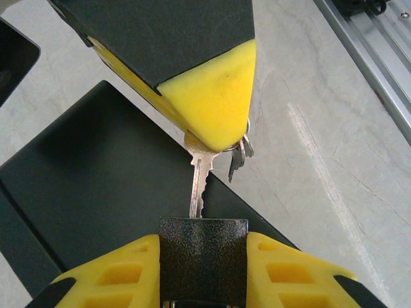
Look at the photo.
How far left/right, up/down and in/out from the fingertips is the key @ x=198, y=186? 2 millimetres to the left, 18 millimetres up and 16 millimetres forward to get there.
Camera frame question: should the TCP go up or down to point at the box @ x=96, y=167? Up, in the image.
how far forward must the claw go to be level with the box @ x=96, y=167 Roughly 34 millimetres.
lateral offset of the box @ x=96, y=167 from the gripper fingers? It's 49 millimetres to the left.
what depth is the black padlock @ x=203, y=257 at Looks like 84 millimetres.
